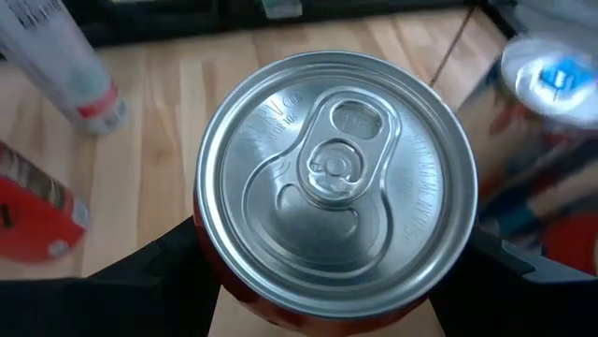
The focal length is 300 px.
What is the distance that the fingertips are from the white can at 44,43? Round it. roughly 10 in
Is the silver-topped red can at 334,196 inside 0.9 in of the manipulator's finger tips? no
